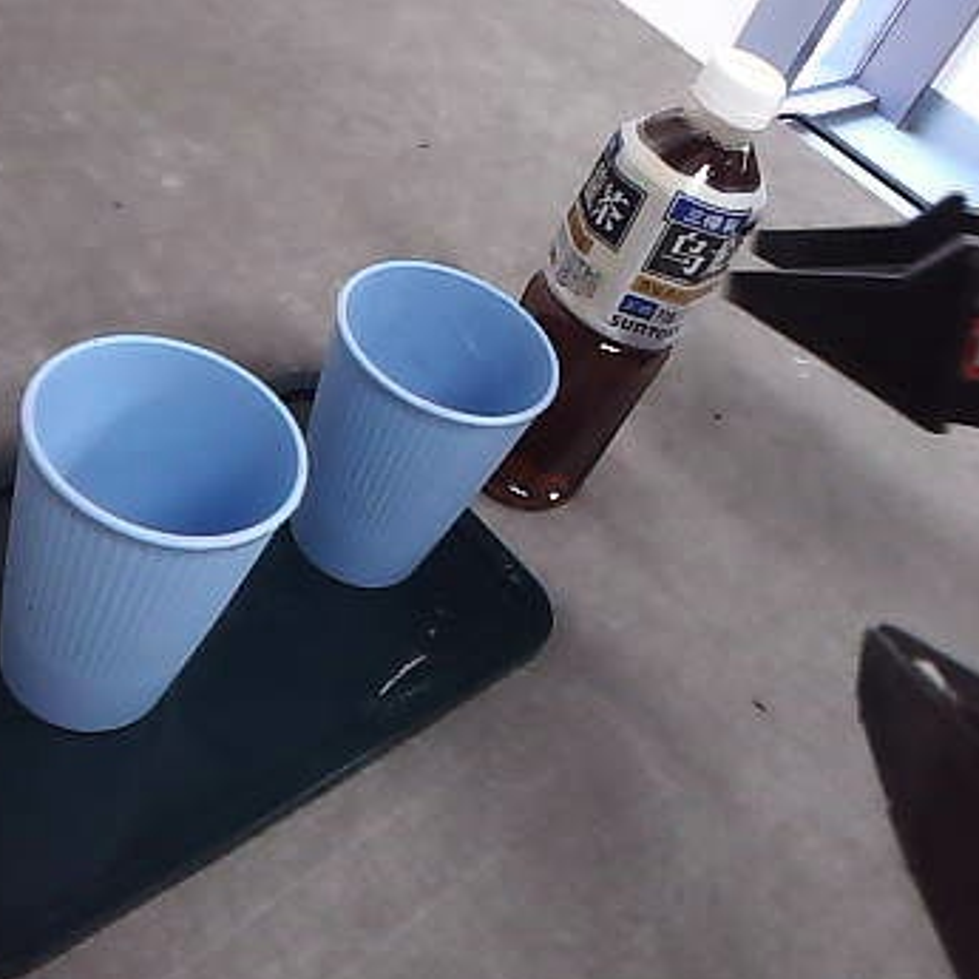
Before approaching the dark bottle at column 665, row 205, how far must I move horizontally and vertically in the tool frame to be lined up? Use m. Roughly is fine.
right by 0.10, down by 0.04

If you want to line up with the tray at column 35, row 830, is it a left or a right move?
left

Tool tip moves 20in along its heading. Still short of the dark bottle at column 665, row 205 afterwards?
Nope

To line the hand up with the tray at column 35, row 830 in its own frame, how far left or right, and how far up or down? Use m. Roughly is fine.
left by 0.11, down by 0.19

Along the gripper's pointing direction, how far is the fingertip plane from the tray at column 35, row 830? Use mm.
205

